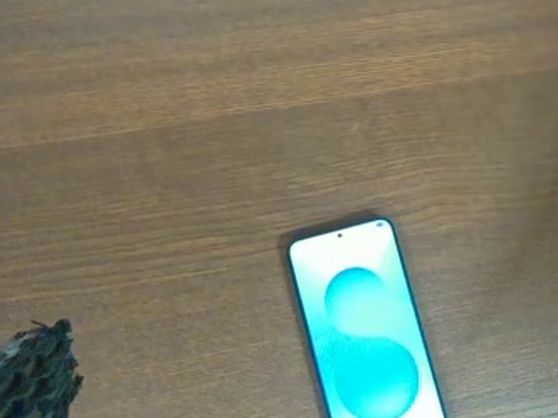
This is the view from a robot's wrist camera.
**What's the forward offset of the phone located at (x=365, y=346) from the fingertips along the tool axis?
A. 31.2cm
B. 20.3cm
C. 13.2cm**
B

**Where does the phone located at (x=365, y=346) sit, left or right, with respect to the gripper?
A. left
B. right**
B

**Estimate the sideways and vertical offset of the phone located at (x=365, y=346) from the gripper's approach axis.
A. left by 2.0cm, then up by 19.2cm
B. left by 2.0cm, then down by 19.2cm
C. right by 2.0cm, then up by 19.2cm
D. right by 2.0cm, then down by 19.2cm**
D

